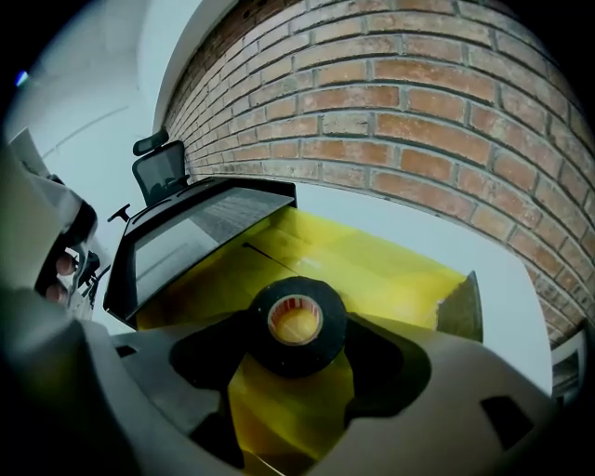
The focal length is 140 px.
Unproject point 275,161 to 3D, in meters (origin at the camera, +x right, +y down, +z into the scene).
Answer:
(-0.070, -0.250, 0.403)

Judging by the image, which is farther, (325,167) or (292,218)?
(325,167)

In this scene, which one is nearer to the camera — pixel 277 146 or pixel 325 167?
pixel 325 167

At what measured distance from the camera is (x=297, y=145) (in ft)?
1.083

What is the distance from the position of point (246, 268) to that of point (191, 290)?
69 mm

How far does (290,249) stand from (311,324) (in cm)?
9.4

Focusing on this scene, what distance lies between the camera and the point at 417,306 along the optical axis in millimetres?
99

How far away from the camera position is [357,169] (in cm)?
27.8

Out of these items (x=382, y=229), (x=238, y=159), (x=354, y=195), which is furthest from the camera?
(x=238, y=159)

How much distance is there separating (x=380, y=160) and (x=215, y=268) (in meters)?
0.340

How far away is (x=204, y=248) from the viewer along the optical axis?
101mm

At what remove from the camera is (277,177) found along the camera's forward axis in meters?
0.436

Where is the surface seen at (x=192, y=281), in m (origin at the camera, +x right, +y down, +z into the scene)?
(-0.122, 0.047, 0.137)

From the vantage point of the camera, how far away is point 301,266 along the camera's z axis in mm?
148

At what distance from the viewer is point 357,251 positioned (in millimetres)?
132

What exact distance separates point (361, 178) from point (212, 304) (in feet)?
1.132

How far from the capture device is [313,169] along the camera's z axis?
0.345 meters
